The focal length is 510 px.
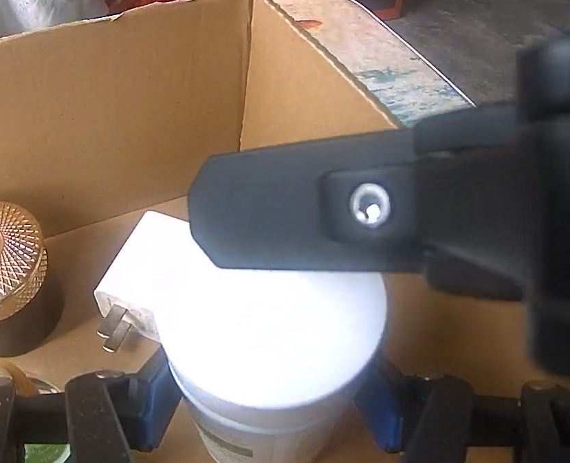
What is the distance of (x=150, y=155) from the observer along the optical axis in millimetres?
245

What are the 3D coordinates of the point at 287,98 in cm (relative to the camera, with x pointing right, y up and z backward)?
(0.1, 5.5, -20.7)

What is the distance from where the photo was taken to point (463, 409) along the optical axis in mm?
86

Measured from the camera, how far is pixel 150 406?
102 millimetres

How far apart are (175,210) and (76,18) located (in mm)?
1082

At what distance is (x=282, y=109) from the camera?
21.4cm

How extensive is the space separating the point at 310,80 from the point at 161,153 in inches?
3.74

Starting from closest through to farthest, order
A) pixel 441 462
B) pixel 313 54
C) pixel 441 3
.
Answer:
1. pixel 441 462
2. pixel 313 54
3. pixel 441 3

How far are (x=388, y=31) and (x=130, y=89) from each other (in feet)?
0.988

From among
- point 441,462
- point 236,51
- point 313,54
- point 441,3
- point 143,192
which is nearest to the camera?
point 441,462

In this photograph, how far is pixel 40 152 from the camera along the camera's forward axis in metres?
0.212

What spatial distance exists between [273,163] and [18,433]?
2.74 inches

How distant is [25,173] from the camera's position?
0.706ft

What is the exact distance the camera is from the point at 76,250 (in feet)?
0.803

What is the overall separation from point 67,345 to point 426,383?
0.169 m

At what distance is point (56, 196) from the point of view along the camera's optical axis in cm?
23.4

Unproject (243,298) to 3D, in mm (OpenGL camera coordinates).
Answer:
(-8, -13, -102)

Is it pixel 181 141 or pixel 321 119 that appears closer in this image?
pixel 321 119

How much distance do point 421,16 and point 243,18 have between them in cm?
156.9

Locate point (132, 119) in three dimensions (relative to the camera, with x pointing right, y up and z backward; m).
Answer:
(-0.070, 0.051, -0.224)

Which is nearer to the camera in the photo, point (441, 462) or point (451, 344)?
point (441, 462)

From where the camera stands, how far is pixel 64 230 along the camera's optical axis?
252mm

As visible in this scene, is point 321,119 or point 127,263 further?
point 127,263
